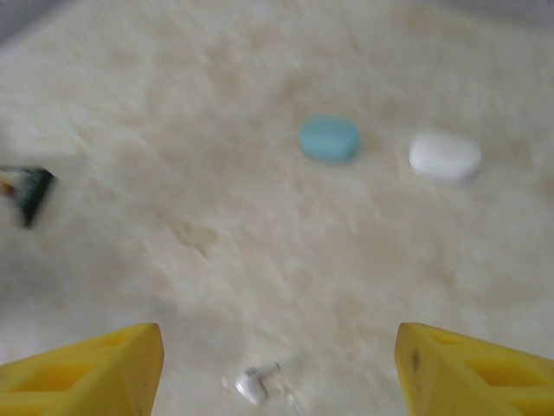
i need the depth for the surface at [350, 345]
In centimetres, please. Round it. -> 26 cm
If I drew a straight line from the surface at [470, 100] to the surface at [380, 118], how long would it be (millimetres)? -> 97 mm
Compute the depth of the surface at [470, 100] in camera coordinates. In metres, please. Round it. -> 0.36 m
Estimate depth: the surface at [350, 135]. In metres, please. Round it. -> 0.33 m
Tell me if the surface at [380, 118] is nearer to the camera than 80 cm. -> Yes
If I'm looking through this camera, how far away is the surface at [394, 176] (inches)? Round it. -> 13 in
